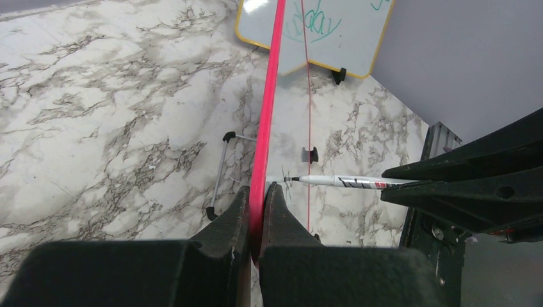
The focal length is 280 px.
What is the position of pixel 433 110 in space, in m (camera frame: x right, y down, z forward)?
(0.472, -0.136, 0.813)

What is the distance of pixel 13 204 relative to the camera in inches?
11.42

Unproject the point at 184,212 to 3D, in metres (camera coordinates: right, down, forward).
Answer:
(-0.118, 0.074, 0.366)

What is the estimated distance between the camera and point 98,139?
0.364 metres

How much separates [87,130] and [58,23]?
20.6 cm

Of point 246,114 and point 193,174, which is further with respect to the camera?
point 246,114

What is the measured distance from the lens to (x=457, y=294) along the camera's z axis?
0.503 metres

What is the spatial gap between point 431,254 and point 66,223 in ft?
1.922

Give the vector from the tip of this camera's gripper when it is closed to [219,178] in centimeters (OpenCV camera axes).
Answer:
(-7.3, 1.4, 26.5)

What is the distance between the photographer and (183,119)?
438mm

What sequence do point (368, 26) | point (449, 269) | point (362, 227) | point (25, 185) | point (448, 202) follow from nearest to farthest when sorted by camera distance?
point (448, 202), point (25, 185), point (362, 227), point (449, 269), point (368, 26)

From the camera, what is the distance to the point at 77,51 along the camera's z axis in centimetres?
41.7

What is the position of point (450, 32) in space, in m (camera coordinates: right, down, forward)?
(0.440, -0.311, 0.684)

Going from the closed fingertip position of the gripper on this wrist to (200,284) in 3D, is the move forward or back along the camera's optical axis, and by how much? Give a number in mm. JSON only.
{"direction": "back", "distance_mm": 107}

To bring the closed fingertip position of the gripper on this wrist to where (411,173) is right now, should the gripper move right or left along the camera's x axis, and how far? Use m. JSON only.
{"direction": "right", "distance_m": 0.118}

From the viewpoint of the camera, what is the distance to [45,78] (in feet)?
1.230

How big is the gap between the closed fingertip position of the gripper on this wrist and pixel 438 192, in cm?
13.5

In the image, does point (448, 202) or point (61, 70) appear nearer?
point (448, 202)

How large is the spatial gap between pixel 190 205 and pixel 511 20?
787 millimetres

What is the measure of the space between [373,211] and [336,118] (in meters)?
0.218

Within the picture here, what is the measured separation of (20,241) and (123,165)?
0.126 m

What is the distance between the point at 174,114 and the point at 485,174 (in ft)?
1.307

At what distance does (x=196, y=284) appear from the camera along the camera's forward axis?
4.0 centimetres

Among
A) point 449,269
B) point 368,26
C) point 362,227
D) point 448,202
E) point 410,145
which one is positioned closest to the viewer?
point 448,202

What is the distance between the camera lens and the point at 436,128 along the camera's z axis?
2.617ft

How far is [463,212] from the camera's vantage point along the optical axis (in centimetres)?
21.3

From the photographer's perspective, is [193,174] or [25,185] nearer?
[25,185]
